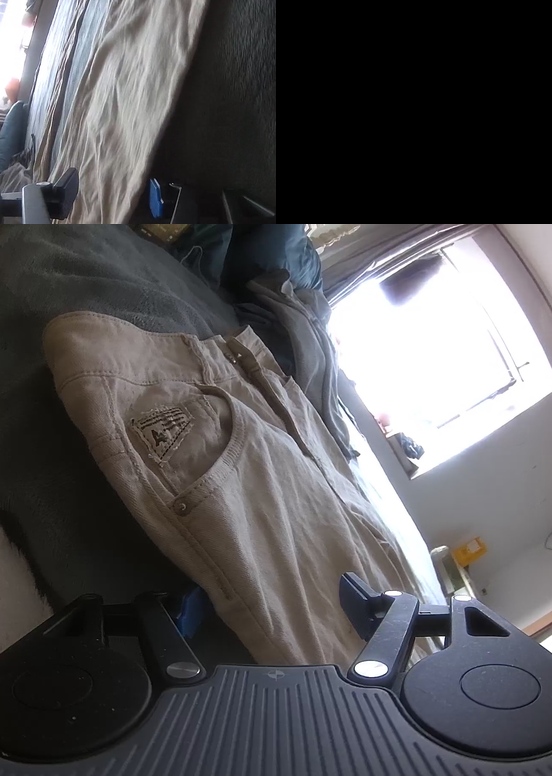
1. Distance, the surface at (25, 86) to the surface at (6, 130)?
A: 1.9 feet B: 3.3 feet
B
2. whats closer to the camera the surface at (44, 15) or the surface at (166, 211)
A: the surface at (44, 15) B: the surface at (166, 211)
B
3. What's the z-distance of the surface at (165, 212) from the camera?
A: 0.5 feet B: 0.3 feet C: 0.9 feet D: 1.6 feet
B
4. Report the depth value at the surface at (6, 130).
A: 8.5 feet B: 4.5 feet
B
5. Tell me which of the surface at (198, 201) and the surface at (25, 86) sits nearer to the lens.
A: the surface at (25, 86) B: the surface at (198, 201)
B
